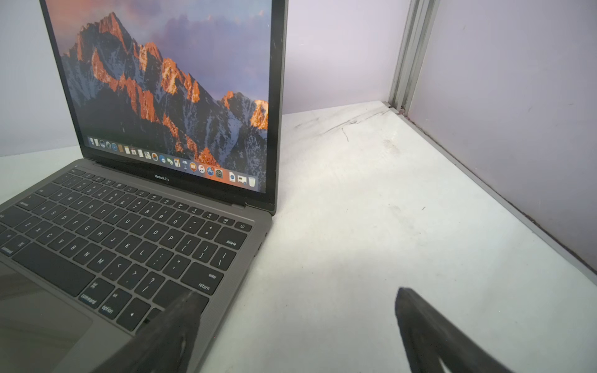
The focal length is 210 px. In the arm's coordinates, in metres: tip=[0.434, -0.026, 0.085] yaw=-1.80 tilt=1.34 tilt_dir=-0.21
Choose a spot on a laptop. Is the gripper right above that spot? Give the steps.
Laptop: pixel (146, 224)
Where the gripper would land: (300, 349)
Error right in the image ≈ -0.152 m
Error up in the image ≈ 0.092 m
Image right, in the arm's axes = (cos(yaw), sin(yaw)) = (cos(-1.80), sin(-1.80)) = (-0.227, -0.974)
Image up, in the arm's axes = (-sin(yaw), cos(yaw)) = (0.974, -0.227)
Move = error right · image right + error up · image up = -0.152 · (-0.227, -0.974) + 0.092 · (0.974, -0.227) = (0.124, 0.127) m
Goal = tip + move = (0.434, -0.026) + (0.124, 0.127) = (0.558, 0.101) m
Length of the move = √(0.124² + 0.127²) = 0.177 m
Lined up (within 0.02 m)? 0.177 ≥ 0.02, so no
